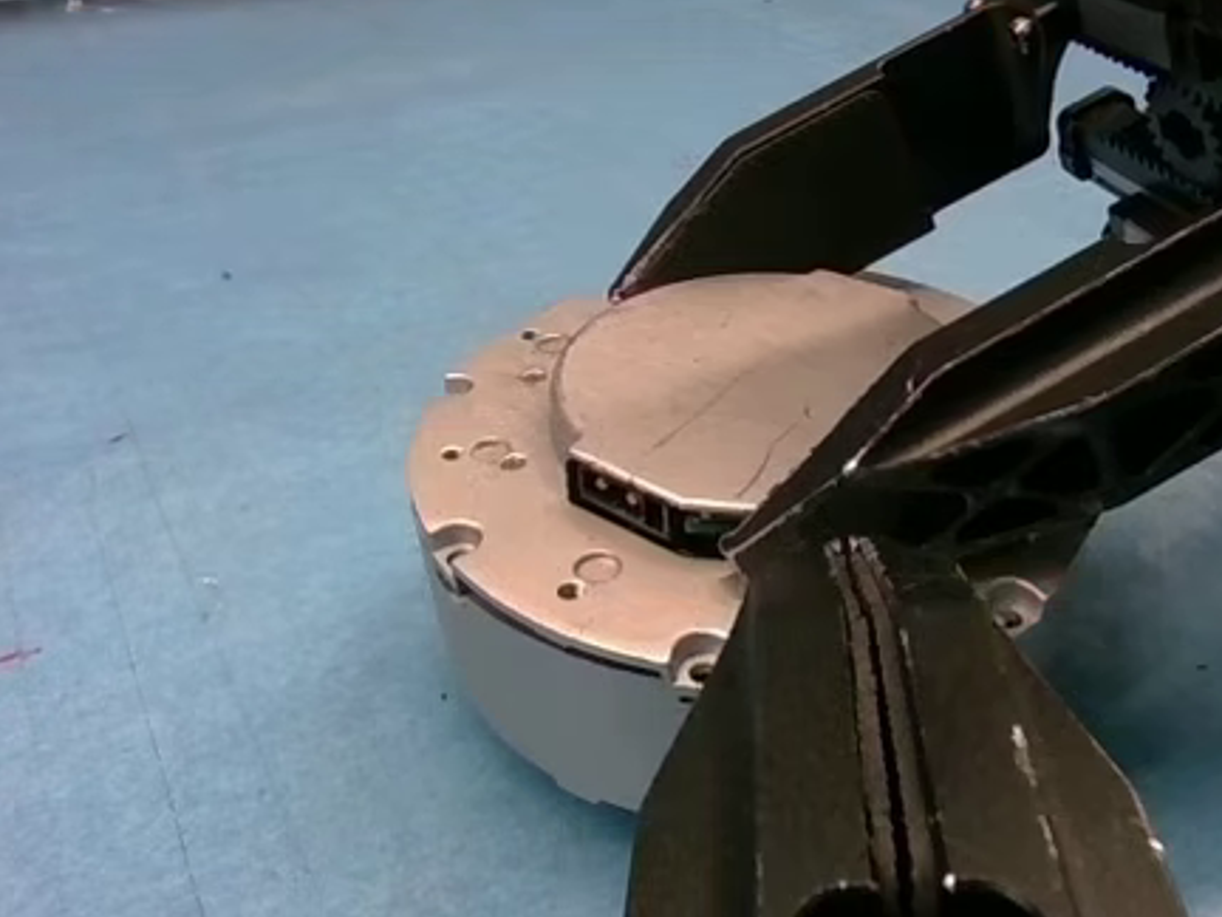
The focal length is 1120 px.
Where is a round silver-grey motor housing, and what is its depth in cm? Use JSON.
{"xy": [584, 468], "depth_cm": 12.8}
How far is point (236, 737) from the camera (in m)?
0.152
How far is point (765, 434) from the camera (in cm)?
13.0
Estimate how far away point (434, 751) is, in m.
0.150
